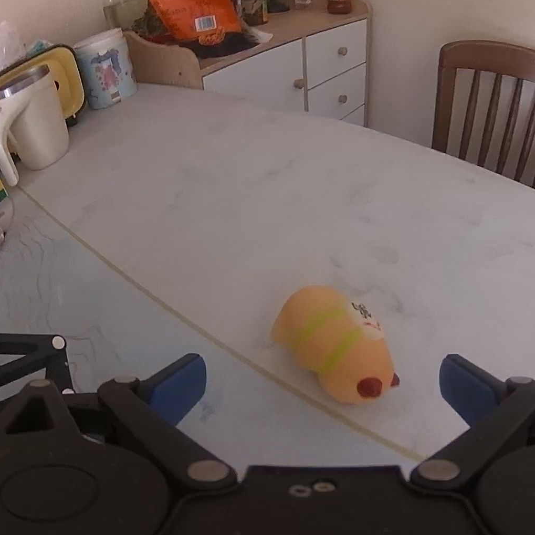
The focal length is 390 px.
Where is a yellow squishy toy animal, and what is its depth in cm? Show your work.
Location: (336, 347)
Edges: (290, 295), (386, 389)
Size in the image = sqrt((386 - 290)^2 + (389 - 295)^2) = 134 px
Actual size: about 7.5 cm
Depth = focal length * actual size / size in the image = 390 * 7.5 / 134 = 21.8 cm
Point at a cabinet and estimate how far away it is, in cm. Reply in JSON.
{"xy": [302, 61], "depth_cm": 77.0}
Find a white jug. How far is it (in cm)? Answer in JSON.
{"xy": [27, 124], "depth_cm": 37.5}
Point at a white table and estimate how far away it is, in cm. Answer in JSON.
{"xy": [281, 181], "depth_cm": 37.5}
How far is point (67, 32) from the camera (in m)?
0.548
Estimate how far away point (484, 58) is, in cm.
73.5
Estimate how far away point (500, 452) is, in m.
0.060
